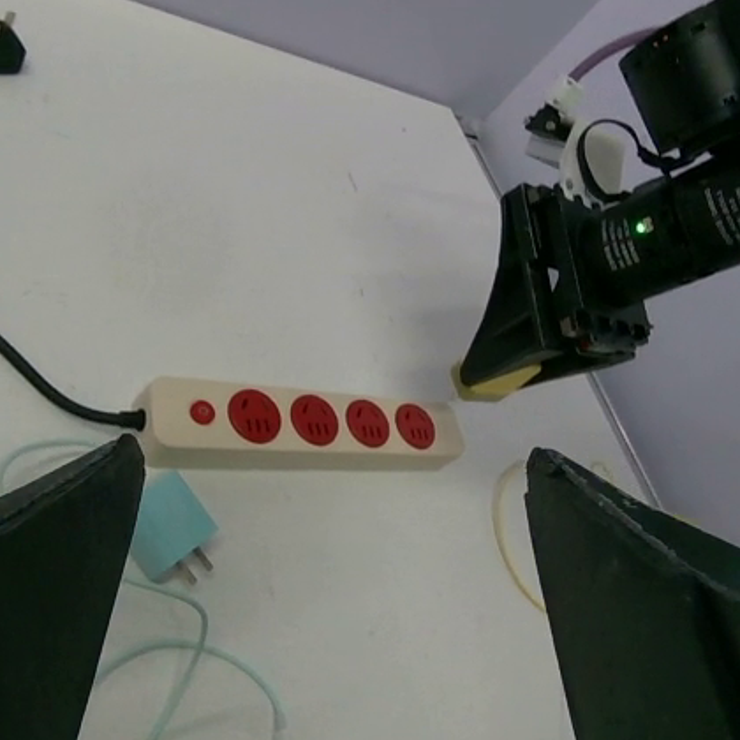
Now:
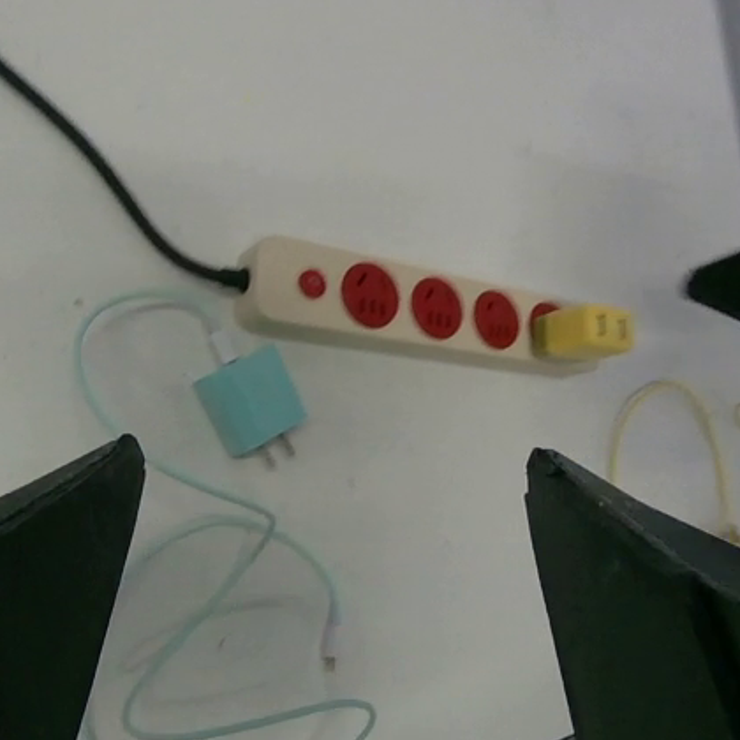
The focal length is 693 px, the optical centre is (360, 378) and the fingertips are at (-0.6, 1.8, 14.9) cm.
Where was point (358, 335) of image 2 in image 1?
[250, 451]
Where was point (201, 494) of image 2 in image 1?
[131, 620]
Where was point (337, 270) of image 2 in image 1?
[222, 398]
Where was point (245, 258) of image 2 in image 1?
[139, 400]
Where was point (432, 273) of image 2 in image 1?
[304, 392]
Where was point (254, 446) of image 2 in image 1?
[173, 563]
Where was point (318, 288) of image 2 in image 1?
[207, 415]
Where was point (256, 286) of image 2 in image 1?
[152, 421]
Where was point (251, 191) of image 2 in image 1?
[134, 348]
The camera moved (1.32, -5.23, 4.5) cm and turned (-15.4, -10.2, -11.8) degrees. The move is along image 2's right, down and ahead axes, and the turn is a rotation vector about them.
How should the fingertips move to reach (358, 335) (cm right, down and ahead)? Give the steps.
Match in image 1: (250, 451)
Lens distortion: small
Without the rotation = (250, 451) rotated by (15.4, 10.2, 11.8) degrees = (380, 253)
Shift in y = 253 - 335 = -82 px
Pixels from centre = 253 - 378 = -125 px
Depth = (focal length * move down - pixels from centre * move ahead) / shift = (693 * (-5.23) - (-125) * 4.5) / (-82) = (-3624.39 - (-562.5)) / (-82) = -3061.89 / (-82) = 37.3 cm
Right of the camera = (x - centre x) * depth / focal length = (358 - 360) * 37.3 / 693 = -0.1 cm
Down from the camera = (y - centre y) * depth / focal length = (335 - 378) * 37.3 / 693 = -2.3 cm
Offset = (right, down, depth) - fingertips = (-0.1, -2.3, 37.3) - (-0.6, 1.8, 14.9) = (0.5, -4.1, 22.4) cm
Would the fingertips close on that exact spot? no
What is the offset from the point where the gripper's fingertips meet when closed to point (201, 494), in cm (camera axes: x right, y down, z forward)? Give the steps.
Match in image 1: (131, 620)
Lens distortion: small
Without the rotation = (131, 620) rotated by (15.4, 10.2, 11.8) degrees = (247, 385)
Shift in y = 385 - 494 = -109 px
Pixels from centre = 385 - 378 = 7 px
Depth = (focal length * move down - pixels from centre * move ahead) / shift = (693 * (-5.23) - 7 * 4.5) / (-109) = (-3624.39 - 31.5) / (-109) = -3655.89 / (-109) = 33.5 cm
Right of the camera = (x - centre x) * depth / focal length = (201 - 360) * 33.5 / 693 = -7.7 cm
Down from the camera = (y - centre y) * depth / focal length = (494 - 378) * 33.5 / 693 = 5.6 cm
Offset = (right, down, depth) - fingertips = (-7.7, 5.6, 33.5) - (-0.6, 1.8, 14.9) = (-7.1, 3.8, 18.6) cm
Would the fingertips close on that exact spot? no
